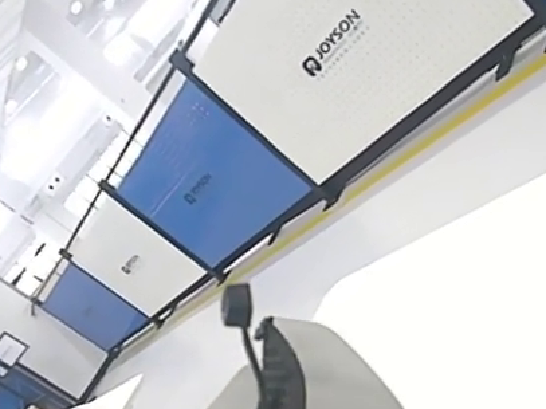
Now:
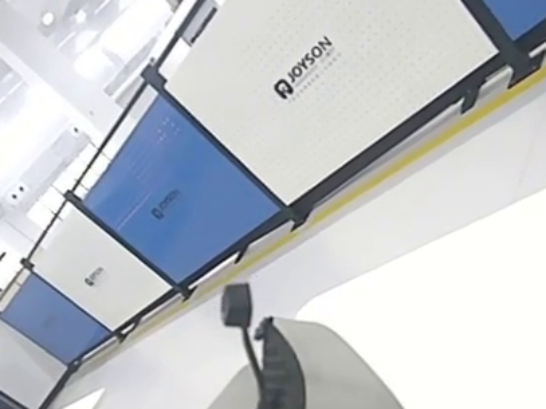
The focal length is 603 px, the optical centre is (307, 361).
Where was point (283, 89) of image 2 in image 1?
[312, 66]
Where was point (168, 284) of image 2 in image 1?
[203, 269]
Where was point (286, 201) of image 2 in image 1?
[317, 181]
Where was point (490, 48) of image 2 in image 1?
[524, 11]
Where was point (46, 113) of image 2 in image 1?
[78, 103]
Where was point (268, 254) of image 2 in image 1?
[302, 234]
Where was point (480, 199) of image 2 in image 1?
[516, 171]
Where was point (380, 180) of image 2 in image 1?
[412, 156]
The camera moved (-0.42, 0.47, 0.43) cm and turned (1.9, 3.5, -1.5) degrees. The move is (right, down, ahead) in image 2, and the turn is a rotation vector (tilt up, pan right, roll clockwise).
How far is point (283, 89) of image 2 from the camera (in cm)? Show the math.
Same point in image 1: (312, 66)
Lens distortion: small
With the camera's turn undone = (312, 66) rotated by (-1.9, -3.5, 1.5) degrees = (283, 90)
Parallax in y = 90 - 89 = 1 px, too small to triangulate
Estimated depth ≈ 278.2 cm
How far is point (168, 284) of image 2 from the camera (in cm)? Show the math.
Same point in image 1: (203, 269)
Lens distortion: small
With the camera's turn undone = (203, 269) rotated by (-1.9, -3.5, 1.5) degrees = (167, 285)
Parallax in x = 167 - 168 = -1 px, too small to triangulate
Estimated depth ≈ 415.3 cm
